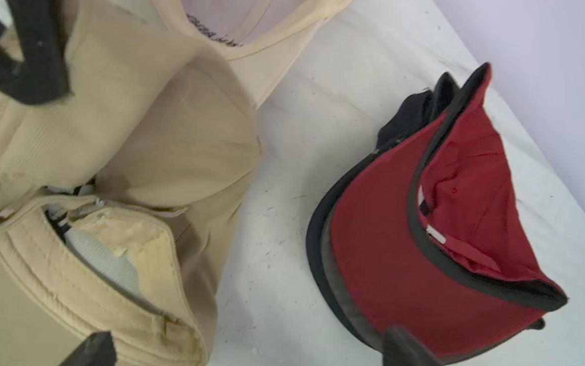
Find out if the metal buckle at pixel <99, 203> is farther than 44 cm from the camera No
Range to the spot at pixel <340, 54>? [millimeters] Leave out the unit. 408
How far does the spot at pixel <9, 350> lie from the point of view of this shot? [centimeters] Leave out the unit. 18.9
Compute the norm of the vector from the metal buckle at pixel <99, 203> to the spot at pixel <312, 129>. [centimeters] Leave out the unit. 23.3
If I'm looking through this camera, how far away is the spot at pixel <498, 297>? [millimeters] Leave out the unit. 314
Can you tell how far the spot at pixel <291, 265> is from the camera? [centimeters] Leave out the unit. 31.5
